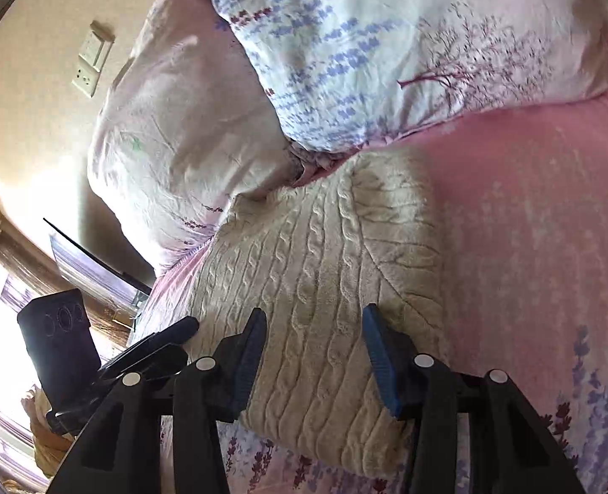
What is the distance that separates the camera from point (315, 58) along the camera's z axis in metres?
0.190

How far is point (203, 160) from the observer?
30.9cm

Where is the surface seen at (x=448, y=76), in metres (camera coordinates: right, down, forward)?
(0.115, -0.139, 0.152)

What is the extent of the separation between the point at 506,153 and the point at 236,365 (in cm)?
22.8

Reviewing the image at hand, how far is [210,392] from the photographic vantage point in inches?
2.69

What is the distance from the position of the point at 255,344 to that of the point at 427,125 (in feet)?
0.768

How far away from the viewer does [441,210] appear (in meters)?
0.173

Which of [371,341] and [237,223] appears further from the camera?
[237,223]

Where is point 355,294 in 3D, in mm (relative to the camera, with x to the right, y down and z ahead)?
(27, 25, 132)

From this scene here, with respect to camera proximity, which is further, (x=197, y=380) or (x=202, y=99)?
(x=202, y=99)

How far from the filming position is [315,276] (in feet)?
0.518

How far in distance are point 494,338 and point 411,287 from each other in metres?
0.059

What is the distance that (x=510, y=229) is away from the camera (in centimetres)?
12.7

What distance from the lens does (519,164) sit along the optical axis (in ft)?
0.456

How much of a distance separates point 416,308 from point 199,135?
12.05 inches

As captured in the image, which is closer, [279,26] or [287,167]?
[279,26]

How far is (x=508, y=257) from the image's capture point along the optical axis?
0.120 m
